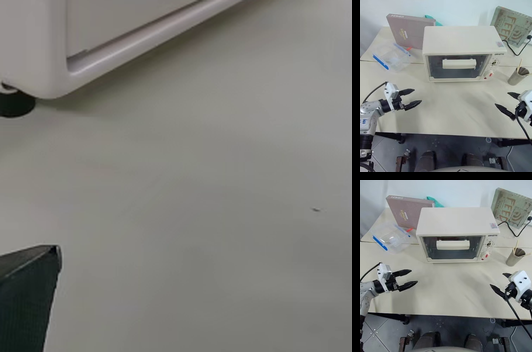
Is the distance from the camera to point 204,7 greater than the distance to point 10,152? Yes or no?
Yes
Which of the two, point 2,58 or point 152,34, is further from the camera? Reply in plain English.
Point 152,34 is more distant.
How far apart, point to point, are point 23,152 and point 152,34? Reply in plain English.
About 70 millimeters, straight-line.
What's the depth to point 7,157? Reply in plain English.
About 206 millimeters.
Is point 23,152 more distant from the camera than 100 millimeters? Yes or no?
Yes
Distance of point 131,2 from the lens? Reply in plain English.
210 millimeters.
